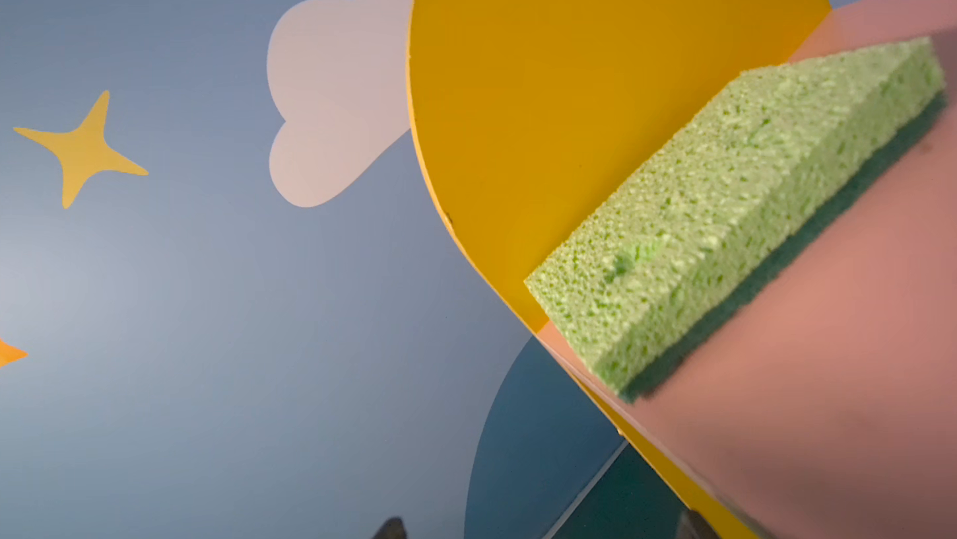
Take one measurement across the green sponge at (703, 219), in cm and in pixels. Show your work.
Physical size ≈ 11.1 cm
Edges: (568, 343), (898, 43)
Apparent size = √((898 - 568)² + (343 - 43)²) = 446 px
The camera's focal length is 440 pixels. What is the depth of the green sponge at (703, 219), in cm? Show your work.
Distance = focal length · physical size / apparent size = 440 · 11.1 / 446 = 11.0 cm
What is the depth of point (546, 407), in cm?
67.2
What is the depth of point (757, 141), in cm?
12.6
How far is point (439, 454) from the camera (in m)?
0.634
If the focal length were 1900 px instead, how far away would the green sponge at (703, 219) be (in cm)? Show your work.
Distance = focal length · physical size / apparent size = 1900 · 11.1 / 446 = 47.3 cm
